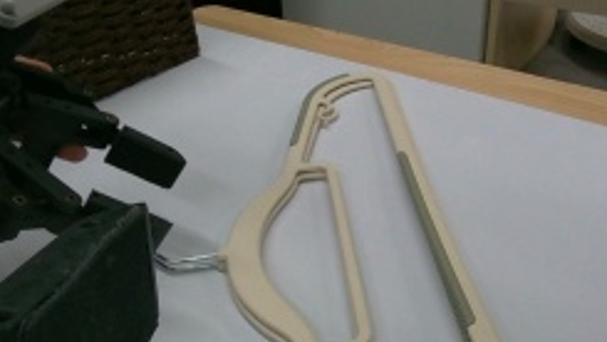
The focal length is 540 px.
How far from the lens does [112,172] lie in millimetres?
399

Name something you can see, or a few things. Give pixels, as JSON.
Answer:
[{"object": "hanger", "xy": [308, 266]}]

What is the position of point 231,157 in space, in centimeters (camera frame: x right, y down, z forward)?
(-5.2, -1.0, 40.0)

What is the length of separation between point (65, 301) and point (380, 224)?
266 mm

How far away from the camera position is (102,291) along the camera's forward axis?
7.7cm

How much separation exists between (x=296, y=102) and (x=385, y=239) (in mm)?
184

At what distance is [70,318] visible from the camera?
6.9cm

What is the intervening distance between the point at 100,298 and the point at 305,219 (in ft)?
0.850

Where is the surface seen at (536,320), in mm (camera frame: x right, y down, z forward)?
(114, 73, 252)

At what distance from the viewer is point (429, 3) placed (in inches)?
61.17

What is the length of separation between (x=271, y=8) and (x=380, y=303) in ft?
4.963

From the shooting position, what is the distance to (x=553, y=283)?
27.0 cm

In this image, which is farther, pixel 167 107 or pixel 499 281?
pixel 167 107

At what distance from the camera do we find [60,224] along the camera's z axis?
10.40 inches

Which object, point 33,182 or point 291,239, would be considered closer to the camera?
point 33,182

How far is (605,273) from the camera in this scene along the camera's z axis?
0.270m

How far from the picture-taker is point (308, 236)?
320mm

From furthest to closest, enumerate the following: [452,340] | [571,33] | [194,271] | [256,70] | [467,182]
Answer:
[571,33] → [256,70] → [467,182] → [194,271] → [452,340]
